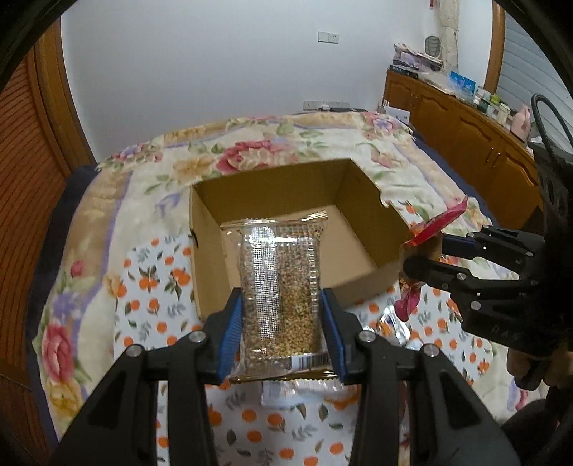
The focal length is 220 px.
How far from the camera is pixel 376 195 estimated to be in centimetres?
35.7

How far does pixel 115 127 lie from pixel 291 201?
1.688 metres

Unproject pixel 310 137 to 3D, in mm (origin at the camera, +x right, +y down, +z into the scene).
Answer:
(101, -384, 777)

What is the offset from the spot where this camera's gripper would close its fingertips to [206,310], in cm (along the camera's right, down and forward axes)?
(-8.7, 4.6, 9.8)

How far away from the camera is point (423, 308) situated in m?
0.340

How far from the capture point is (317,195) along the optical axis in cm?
45.8

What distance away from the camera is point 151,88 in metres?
1.068

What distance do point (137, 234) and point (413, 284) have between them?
0.549 m

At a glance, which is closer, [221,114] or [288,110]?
[221,114]

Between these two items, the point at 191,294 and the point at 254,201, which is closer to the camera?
the point at 191,294

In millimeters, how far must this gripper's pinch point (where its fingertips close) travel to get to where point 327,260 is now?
286

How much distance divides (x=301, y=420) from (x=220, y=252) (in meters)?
0.313

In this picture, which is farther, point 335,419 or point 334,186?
point 334,186

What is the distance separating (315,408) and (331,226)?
346mm

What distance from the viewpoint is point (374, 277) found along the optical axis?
26.7 centimetres

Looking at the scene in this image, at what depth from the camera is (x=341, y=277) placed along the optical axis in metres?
0.382

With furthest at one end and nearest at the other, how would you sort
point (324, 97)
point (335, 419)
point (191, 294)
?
point (324, 97), point (191, 294), point (335, 419)

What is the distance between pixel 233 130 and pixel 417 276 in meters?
0.843

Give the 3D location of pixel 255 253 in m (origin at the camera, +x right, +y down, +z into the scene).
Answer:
(-0.015, 0.008, 0.113)

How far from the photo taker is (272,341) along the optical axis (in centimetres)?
10.3

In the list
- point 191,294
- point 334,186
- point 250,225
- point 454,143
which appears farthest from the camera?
point 454,143

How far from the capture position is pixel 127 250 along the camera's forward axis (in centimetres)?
41.0

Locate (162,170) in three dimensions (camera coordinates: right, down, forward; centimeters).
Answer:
(-41.2, -22.9, 63.6)

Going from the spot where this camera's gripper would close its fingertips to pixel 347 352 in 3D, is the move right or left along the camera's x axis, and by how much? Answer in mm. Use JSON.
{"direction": "right", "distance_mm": 24}

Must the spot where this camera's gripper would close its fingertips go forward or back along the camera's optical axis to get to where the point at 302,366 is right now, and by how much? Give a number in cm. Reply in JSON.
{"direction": "back", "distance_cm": 2.6}

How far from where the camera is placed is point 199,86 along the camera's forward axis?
1200mm

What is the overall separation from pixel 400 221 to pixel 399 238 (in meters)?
0.029
